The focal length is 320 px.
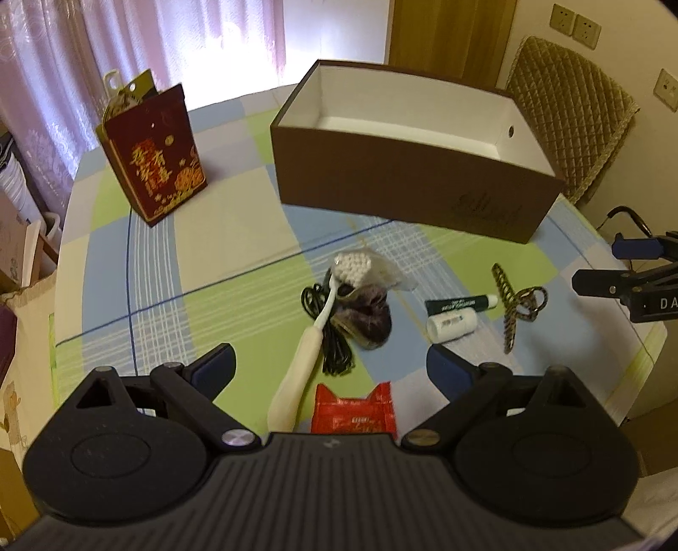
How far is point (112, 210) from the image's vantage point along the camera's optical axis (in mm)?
397

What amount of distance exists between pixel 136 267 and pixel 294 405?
0.263 m

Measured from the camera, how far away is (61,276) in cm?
32.8

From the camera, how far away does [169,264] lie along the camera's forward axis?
347 mm

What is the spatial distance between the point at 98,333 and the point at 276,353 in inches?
8.67

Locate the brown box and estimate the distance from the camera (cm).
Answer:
[403, 187], 34.3 cm

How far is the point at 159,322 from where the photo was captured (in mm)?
305

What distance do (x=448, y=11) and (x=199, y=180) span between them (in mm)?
781

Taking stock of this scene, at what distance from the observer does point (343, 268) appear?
0.286m

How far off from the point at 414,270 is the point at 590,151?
2.480ft

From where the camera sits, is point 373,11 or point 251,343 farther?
point 373,11

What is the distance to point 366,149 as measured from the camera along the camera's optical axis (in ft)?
1.019

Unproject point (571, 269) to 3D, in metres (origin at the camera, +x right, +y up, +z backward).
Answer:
(0.335, 0.003, -0.350)

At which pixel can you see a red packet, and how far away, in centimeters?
(354, 409), 23.7 centimeters

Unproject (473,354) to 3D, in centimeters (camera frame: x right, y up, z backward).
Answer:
(14.3, -8.4, -29.0)

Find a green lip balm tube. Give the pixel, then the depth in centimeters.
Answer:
(460, 304), 30.8 centimeters

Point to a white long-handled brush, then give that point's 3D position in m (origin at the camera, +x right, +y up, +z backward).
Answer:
(314, 335), at (-0.016, -0.057, -0.276)

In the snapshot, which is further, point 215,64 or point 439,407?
point 215,64

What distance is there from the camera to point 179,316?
1.018ft

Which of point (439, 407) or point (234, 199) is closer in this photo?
point (439, 407)

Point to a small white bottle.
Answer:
(451, 326)

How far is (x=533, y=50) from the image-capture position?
62.8cm

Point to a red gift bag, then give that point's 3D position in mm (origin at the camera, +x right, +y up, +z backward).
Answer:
[157, 157], at (-209, 136, -319)
